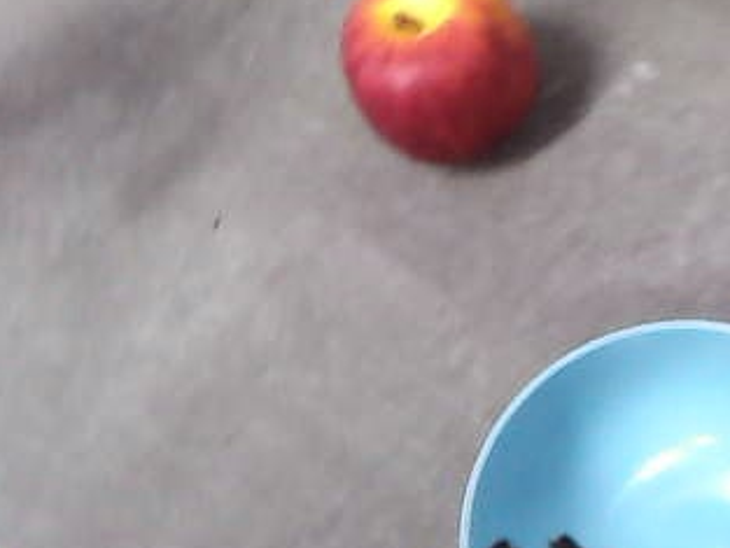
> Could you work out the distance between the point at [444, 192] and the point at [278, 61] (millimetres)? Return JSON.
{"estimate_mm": 119}
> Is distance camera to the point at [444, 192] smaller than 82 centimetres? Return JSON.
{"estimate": true}
